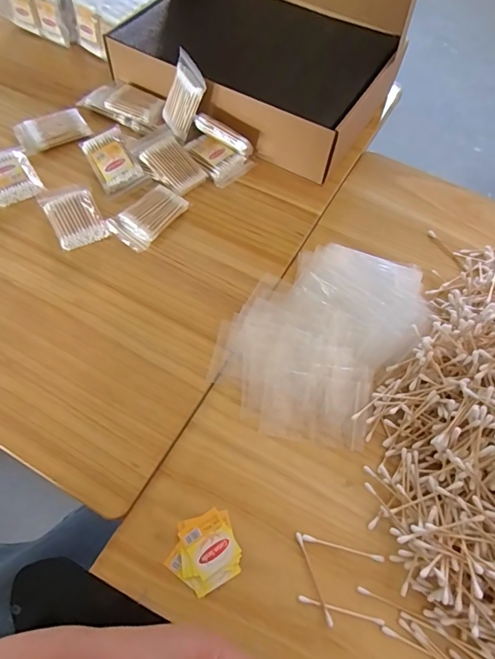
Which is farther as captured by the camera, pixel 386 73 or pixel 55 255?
pixel 386 73

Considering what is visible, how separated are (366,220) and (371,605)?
0.425 m

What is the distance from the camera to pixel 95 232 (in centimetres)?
48.1

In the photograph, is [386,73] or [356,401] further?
[386,73]

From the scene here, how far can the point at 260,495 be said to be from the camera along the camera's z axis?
0.379 metres

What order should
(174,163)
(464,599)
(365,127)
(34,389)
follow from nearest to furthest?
(464,599) → (34,389) → (174,163) → (365,127)

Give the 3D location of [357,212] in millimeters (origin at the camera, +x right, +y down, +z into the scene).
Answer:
(145, -153, 539)

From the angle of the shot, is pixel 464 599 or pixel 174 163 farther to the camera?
pixel 174 163

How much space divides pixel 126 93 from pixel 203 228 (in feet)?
0.815

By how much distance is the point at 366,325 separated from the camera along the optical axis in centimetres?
42.9

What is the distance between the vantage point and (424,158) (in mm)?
1259

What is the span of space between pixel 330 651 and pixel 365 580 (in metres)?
0.059

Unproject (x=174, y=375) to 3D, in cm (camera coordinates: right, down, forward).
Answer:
(-7.5, 4.7, 42.1)

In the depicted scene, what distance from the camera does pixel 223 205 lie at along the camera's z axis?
0.530m

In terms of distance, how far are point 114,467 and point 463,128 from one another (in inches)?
61.92

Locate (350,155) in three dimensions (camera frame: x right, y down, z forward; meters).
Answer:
(0.147, -0.250, 0.586)

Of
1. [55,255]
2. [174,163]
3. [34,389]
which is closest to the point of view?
[34,389]

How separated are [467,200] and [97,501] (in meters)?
0.578

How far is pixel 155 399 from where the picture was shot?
0.403m

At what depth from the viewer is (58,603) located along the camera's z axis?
332 mm

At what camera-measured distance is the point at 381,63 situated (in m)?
0.546

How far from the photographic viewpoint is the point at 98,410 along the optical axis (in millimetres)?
392

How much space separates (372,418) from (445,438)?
0.217 feet
